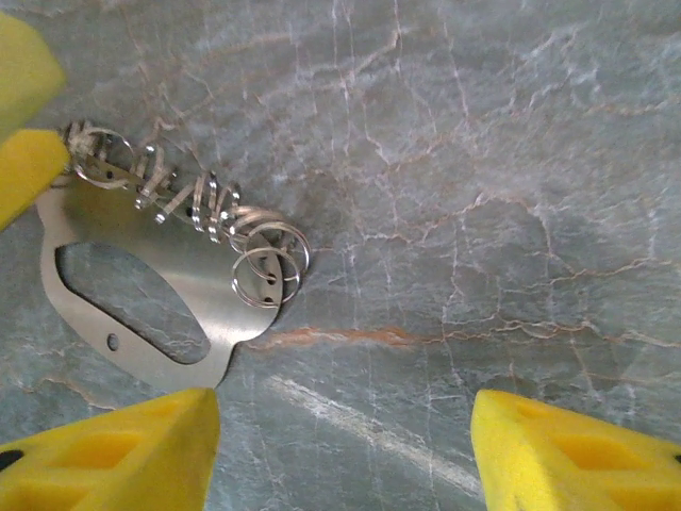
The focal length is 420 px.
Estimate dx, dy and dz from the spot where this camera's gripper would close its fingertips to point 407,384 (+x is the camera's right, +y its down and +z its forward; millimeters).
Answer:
(19, 6, 37)

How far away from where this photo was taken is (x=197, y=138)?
0.166 m

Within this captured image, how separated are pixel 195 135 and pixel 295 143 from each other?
0.155 ft

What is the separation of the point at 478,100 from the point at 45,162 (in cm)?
17.5

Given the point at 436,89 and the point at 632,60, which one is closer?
the point at 632,60

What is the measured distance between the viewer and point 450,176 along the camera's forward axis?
125 millimetres

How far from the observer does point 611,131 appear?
107 mm

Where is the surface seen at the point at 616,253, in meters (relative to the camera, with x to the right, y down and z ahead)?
(0.071, 0.000, 0.107)

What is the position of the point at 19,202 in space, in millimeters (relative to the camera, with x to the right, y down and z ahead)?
(-134, -20, 170)

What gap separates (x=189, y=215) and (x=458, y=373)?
0.383 ft

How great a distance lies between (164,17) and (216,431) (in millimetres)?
167

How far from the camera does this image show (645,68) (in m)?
0.104

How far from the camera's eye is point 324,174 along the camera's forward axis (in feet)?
0.466

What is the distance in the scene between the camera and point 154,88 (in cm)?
17.6

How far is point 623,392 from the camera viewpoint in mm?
106

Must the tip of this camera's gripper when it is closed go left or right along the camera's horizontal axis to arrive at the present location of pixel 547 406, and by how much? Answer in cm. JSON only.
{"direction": "right", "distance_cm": 3.9}

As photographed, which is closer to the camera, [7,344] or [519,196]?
[519,196]

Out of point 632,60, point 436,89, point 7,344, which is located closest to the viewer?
point 632,60

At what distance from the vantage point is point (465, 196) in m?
0.123

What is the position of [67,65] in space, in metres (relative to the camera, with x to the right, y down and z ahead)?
(-0.135, -0.091, 0.200)

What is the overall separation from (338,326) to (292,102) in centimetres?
8.0

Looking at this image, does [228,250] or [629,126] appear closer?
[629,126]

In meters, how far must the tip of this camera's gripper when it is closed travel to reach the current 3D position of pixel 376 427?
0.047

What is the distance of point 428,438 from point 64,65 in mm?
233

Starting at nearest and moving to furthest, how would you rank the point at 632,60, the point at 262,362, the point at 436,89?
the point at 632,60 < the point at 436,89 < the point at 262,362

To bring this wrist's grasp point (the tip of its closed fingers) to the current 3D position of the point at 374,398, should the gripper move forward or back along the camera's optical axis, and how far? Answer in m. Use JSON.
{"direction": "forward", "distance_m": 0.041}

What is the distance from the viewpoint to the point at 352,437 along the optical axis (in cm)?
13.8
